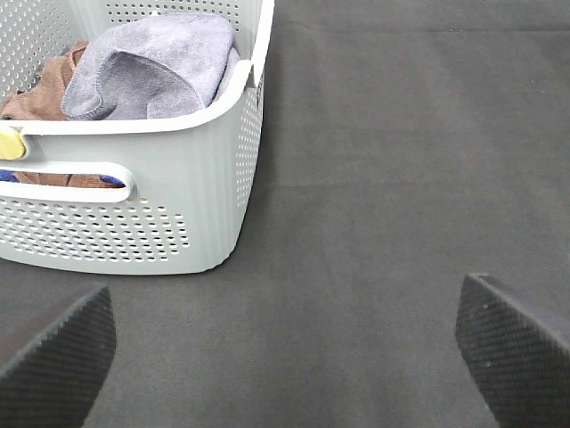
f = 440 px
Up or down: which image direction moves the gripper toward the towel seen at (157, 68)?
up
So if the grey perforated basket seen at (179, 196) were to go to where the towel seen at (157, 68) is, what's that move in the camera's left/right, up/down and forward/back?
left: 48 mm, up: 122 mm, forward: 117 mm
